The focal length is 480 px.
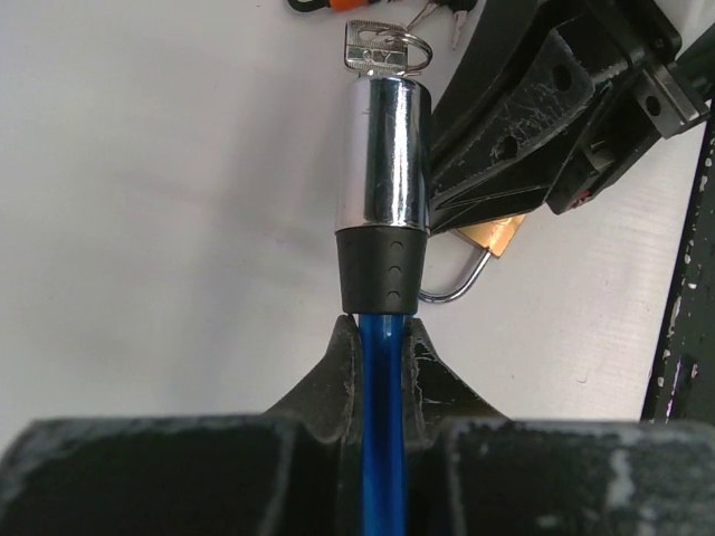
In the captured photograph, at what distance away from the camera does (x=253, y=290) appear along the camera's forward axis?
0.34 meters

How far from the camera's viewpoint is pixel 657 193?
302 millimetres

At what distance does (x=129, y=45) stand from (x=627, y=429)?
1.429ft

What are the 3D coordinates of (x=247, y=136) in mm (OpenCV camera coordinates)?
(-79, -95, 353)

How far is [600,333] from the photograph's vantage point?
29.7 centimetres

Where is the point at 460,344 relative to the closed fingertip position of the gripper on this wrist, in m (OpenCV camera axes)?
(0.058, 0.032, 0.160)

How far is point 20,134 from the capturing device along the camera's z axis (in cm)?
38.1

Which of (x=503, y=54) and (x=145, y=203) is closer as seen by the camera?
(x=503, y=54)

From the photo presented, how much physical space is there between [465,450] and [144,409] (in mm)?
350

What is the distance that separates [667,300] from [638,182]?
0.08m

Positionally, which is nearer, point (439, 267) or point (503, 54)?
point (503, 54)

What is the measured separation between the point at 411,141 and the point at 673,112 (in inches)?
3.05

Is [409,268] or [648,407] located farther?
[648,407]

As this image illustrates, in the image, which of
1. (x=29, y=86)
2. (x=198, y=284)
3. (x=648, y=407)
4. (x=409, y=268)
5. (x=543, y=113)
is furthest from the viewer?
(x=29, y=86)

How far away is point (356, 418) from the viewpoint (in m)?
0.08

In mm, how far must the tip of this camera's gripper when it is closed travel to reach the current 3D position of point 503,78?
89

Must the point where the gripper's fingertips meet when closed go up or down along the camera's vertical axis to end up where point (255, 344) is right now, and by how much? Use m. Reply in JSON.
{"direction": "down", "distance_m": 0.034}

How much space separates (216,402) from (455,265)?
185mm

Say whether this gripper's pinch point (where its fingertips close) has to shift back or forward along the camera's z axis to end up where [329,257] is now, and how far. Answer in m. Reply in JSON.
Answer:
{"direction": "forward", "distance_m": 0.183}

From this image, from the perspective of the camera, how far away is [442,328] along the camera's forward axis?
1.024ft

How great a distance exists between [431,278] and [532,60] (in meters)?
0.18

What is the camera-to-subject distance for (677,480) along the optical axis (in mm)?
30

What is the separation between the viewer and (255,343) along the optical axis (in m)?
0.33

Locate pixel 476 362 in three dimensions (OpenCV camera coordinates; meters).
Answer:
(0.077, 0.061, 0.306)

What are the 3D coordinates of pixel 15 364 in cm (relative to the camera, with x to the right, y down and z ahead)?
(-24.2, 6.9, 35.6)

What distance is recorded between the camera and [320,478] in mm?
42

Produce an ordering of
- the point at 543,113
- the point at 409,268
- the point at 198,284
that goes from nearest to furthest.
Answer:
the point at 409,268
the point at 543,113
the point at 198,284
